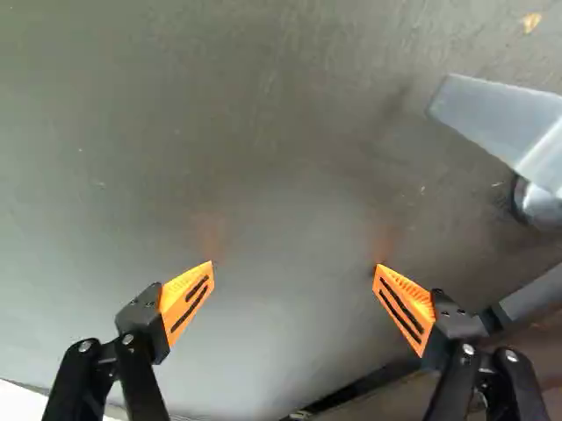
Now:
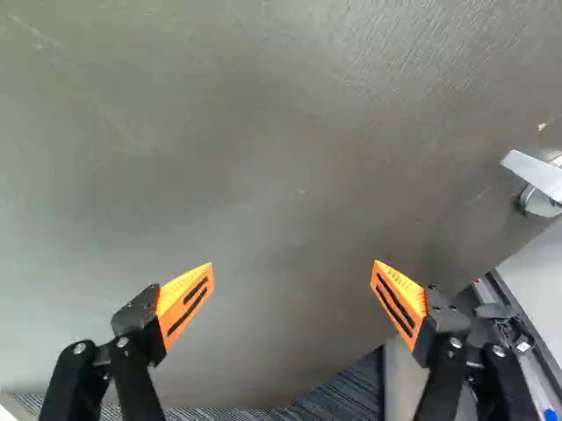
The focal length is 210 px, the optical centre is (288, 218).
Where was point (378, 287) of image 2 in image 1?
on the gripper
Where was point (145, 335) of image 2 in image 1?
on the gripper
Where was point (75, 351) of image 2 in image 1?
on the gripper
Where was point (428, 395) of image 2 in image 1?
on the gripper
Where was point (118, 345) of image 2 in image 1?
on the gripper
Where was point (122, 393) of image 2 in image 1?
on the gripper
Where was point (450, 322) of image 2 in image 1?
on the gripper
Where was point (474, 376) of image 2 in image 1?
on the gripper
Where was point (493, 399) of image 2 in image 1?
on the gripper
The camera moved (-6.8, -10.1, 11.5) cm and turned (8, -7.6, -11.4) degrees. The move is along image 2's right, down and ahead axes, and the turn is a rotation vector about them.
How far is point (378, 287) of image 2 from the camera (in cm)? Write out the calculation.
In image 1: it moves with the camera, so can't triangulate
Depth by eye ≈ 17.2 cm
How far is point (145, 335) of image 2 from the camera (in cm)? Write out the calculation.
In image 1: it moves with the camera, so can't triangulate
Depth by eye ≈ 10.6 cm
